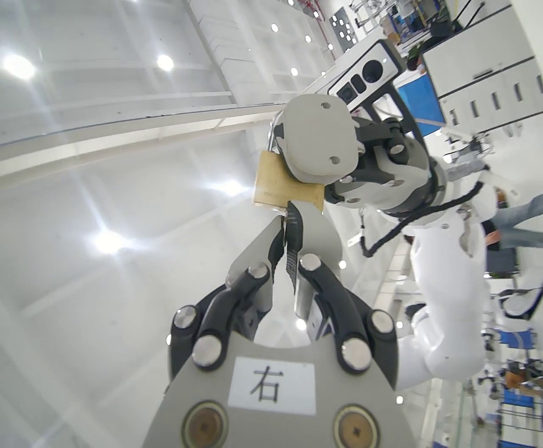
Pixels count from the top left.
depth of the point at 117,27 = 238.8 centimetres
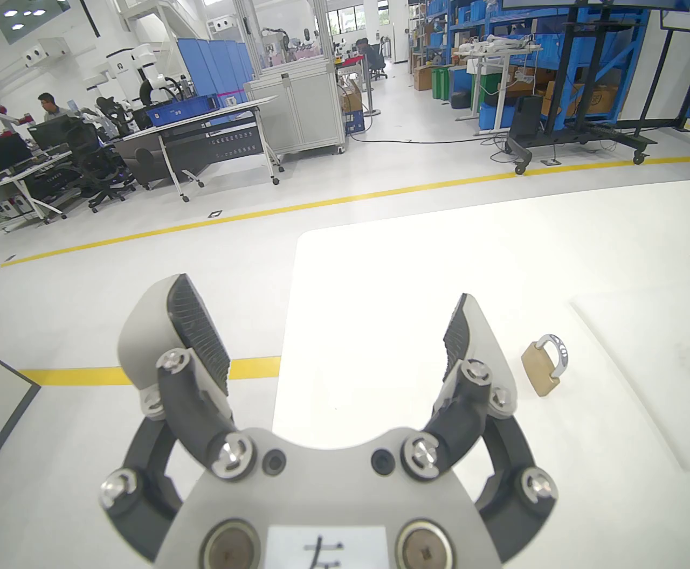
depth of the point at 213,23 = 318.0 centimetres
